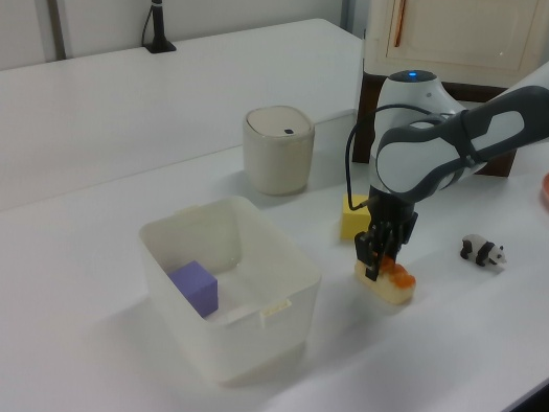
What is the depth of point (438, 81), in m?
0.888
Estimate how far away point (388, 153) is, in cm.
80.5
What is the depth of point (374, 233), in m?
0.998
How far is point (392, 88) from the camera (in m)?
0.886
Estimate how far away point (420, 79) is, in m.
0.874
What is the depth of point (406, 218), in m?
0.989
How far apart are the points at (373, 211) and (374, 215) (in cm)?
0.7
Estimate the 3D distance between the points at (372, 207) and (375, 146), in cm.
10.3
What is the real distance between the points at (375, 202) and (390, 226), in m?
0.058
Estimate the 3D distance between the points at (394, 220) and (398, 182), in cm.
18.9
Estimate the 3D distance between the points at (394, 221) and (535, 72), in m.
0.357
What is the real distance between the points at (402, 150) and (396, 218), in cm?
21.3
